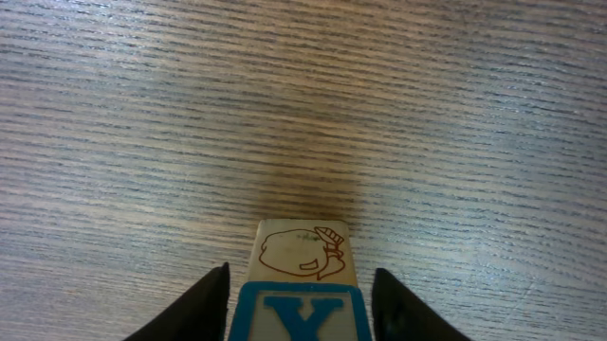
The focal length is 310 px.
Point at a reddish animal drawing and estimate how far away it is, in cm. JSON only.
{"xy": [302, 254], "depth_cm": 8.7}
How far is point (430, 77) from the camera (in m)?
0.083
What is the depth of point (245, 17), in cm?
7.8
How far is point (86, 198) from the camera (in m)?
0.104
